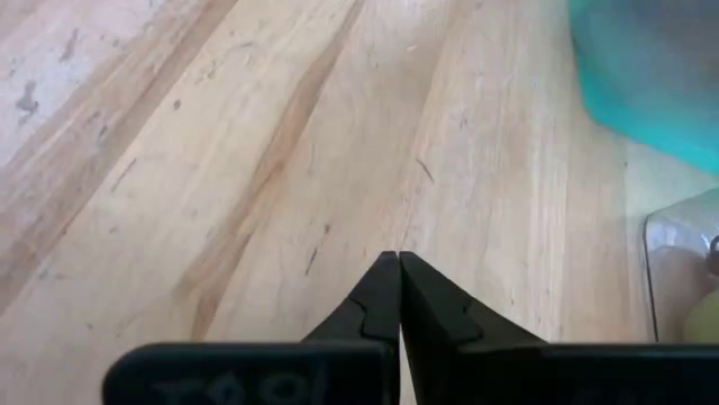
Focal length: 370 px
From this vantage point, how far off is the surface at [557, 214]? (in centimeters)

17.6

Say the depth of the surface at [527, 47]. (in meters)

0.208

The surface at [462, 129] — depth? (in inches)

6.6

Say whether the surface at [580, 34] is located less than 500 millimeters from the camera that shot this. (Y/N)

Y

